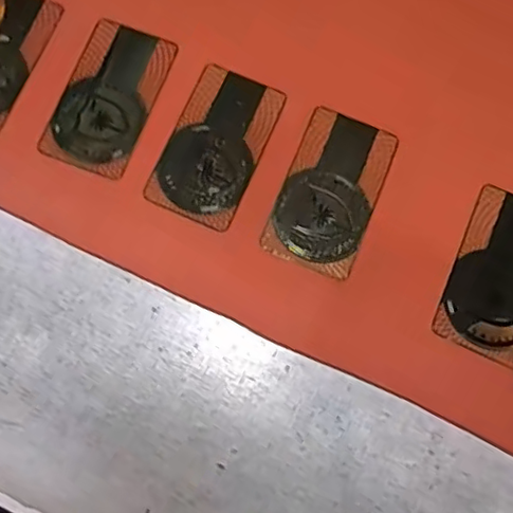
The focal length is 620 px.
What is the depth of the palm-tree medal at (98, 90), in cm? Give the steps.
Edges: (138, 30), (77, 167)
Real size ≈ 8.1 cm
Size in pixels = √((138 − 77)² + (167 − 30)²) = 150 px
Distance from the camera = focal length × real size ÷ size in pixels = 620 × 8.1 ÷ 150 = 33.5 cm
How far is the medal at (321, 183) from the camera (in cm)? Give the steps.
Edges: (358, 121), (301, 265)
Real size ≈ 8.1 cm
Size in pixels = √((358 − 301)² + (265 − 121)²) = 155 px
Distance from the camera = focal length × real size ÷ size in pixels = 620 × 8.1 ÷ 155 = 32.4 cm
